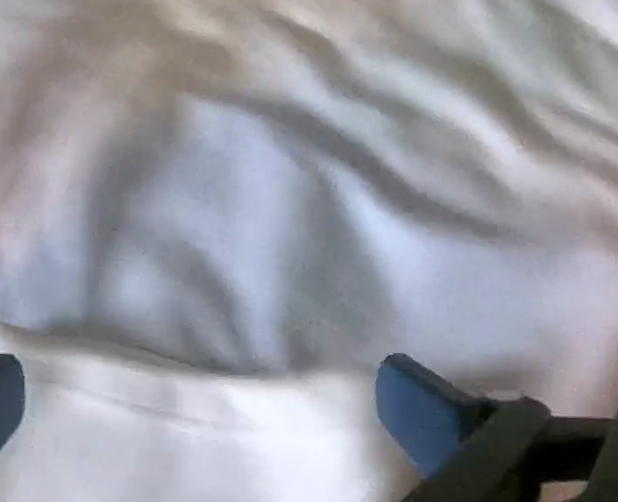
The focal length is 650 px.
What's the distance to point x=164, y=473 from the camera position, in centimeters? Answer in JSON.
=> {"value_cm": 22.2}
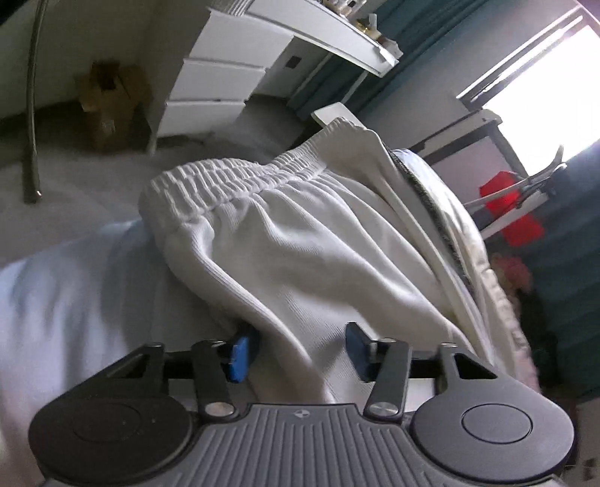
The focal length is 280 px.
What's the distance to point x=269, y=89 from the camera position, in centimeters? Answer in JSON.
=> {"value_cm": 153.9}
